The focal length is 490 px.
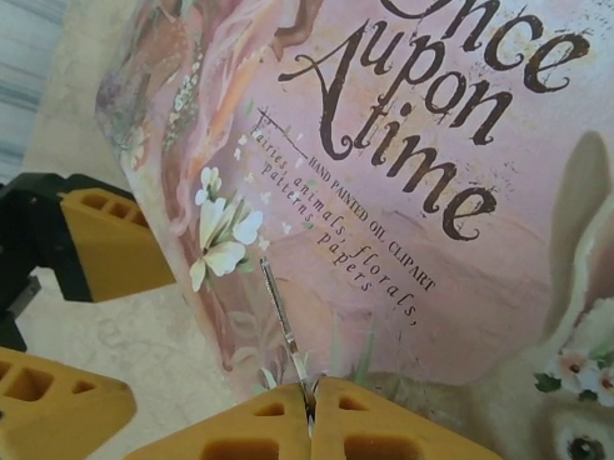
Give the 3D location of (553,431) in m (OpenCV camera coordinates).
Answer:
(0.036, 0.030, 0.071)

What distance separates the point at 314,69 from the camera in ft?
0.401

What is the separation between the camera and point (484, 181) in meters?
0.086

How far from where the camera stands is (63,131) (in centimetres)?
50.9

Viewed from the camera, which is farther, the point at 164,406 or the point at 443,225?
the point at 164,406

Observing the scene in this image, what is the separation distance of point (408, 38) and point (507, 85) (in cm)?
2.7

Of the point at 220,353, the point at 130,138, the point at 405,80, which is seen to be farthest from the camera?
the point at 130,138

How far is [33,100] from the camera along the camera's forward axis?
636 millimetres

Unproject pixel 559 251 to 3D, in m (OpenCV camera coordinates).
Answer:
(0.039, 0.003, 0.075)

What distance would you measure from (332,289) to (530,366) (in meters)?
0.044

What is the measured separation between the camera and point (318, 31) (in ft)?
0.404

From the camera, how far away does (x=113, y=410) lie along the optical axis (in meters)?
0.153

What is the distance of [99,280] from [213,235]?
0.119 metres

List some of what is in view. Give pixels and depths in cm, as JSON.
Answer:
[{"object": "key", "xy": [283, 319], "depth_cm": 11.6}]

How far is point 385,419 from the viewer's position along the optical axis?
7.6 cm

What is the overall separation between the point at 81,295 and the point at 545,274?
223 millimetres

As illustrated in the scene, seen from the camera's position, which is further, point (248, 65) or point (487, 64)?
point (248, 65)

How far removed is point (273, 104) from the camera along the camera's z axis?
0.132 meters
